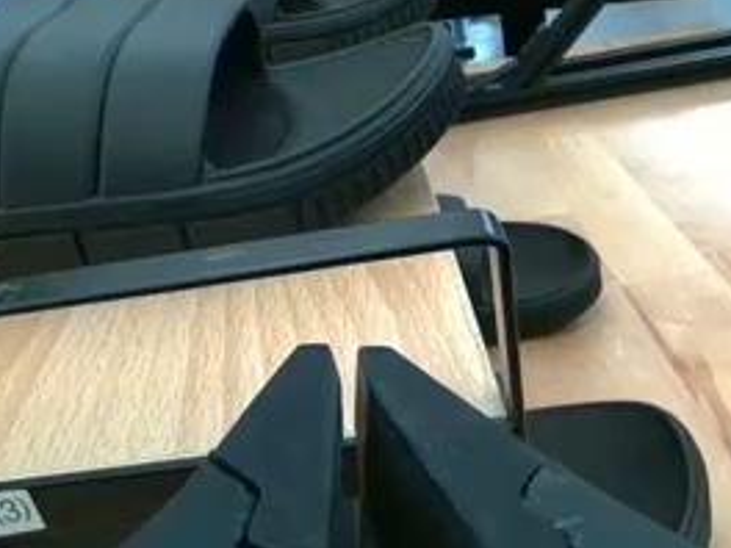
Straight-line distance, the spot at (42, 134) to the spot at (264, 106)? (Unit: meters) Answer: 0.058 m.
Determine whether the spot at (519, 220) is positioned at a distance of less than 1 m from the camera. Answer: Yes.
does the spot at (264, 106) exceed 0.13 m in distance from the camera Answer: Yes.
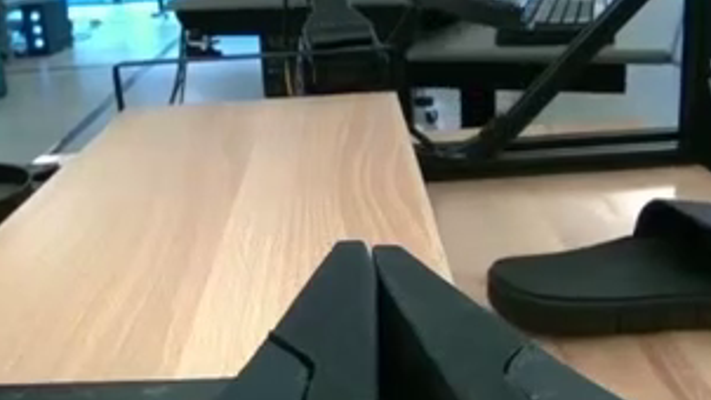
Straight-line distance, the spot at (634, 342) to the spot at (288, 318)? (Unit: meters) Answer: 0.459 m.
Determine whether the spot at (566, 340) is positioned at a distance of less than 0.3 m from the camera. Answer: No.
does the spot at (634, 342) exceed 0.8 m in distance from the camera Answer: No.
